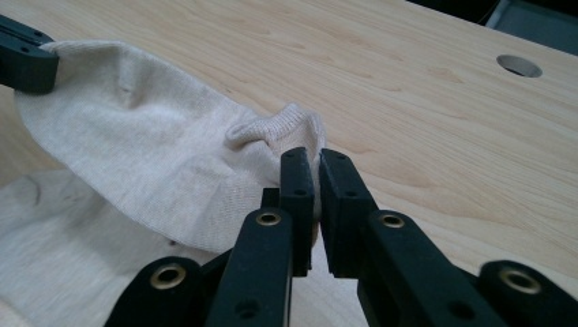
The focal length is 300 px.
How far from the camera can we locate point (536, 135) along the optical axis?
0.865 ft

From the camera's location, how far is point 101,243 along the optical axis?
0.524 feet

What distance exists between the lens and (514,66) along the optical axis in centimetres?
35.7

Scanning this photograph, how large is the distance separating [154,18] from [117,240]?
29.4 centimetres

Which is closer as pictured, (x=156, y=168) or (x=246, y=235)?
(x=246, y=235)

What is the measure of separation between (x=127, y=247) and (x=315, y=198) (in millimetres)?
121

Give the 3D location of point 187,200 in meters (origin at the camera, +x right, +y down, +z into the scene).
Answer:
(-0.039, 0.014, 0.113)

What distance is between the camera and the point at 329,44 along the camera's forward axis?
34.3 cm

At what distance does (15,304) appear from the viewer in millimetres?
142

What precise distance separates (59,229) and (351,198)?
6.63 inches

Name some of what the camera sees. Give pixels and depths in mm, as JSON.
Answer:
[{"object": "ribbed cuff", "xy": [276, 124], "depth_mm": 115}]

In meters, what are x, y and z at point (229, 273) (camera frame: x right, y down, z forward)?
(-0.011, 0.020, 0.055)

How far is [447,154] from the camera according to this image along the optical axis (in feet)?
0.778

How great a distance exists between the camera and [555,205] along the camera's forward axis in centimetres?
21.3

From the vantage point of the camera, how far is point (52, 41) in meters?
0.133

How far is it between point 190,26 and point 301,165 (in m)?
0.322

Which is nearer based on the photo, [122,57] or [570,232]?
[122,57]

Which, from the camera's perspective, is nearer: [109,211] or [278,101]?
[109,211]
